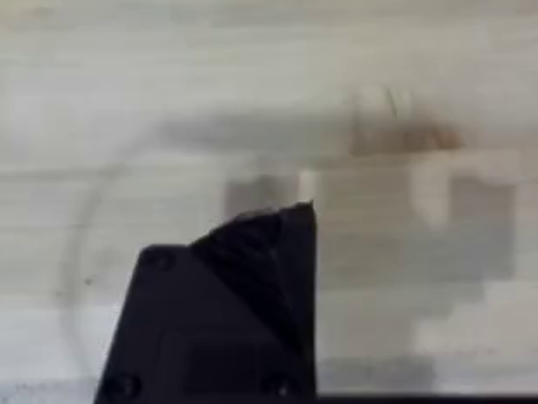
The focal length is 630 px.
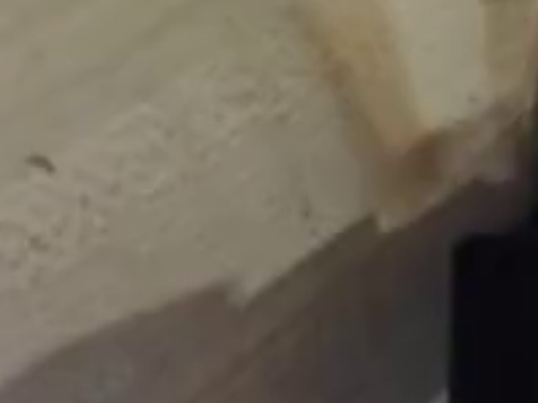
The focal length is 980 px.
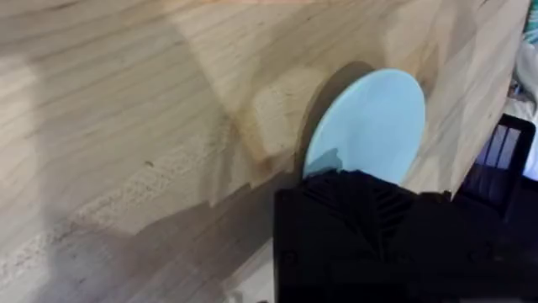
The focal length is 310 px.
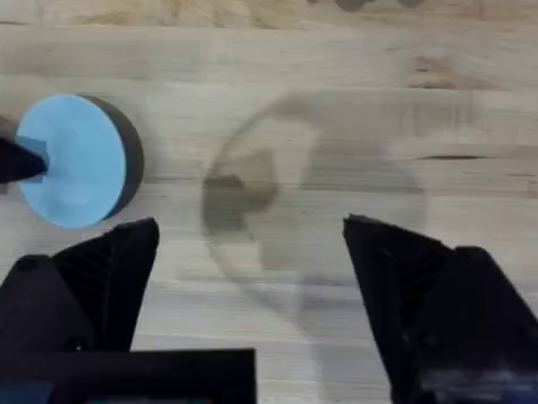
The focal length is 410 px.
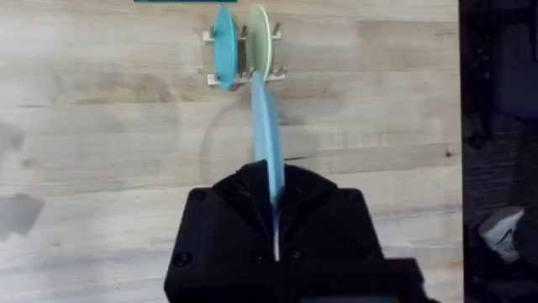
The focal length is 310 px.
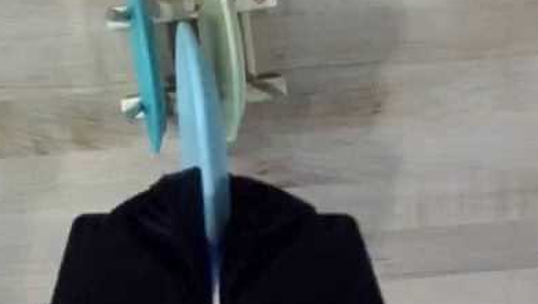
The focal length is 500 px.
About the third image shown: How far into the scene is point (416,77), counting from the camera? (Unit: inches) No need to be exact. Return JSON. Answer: {"estimate_in": 11}
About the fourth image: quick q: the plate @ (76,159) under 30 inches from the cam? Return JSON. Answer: {"estimate": true}
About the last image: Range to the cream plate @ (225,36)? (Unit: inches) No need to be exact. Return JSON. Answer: {"estimate_in": 11}
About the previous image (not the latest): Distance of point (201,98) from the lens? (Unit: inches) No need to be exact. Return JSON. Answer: {"estimate_in": 20}
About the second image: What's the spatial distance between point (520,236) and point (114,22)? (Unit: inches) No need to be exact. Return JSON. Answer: {"estimate_in": 3}
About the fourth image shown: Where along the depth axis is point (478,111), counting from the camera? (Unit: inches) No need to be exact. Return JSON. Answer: {"estimate_in": 14}
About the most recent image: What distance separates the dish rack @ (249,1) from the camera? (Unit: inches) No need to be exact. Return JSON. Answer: {"estimate_in": 15}
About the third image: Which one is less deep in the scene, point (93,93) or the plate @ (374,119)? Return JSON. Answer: {"estimate": "point (93,93)"}
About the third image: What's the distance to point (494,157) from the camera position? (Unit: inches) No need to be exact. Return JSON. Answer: {"estimate_in": 47}
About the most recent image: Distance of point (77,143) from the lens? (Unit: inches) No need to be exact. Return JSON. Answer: {"estimate_in": 15}
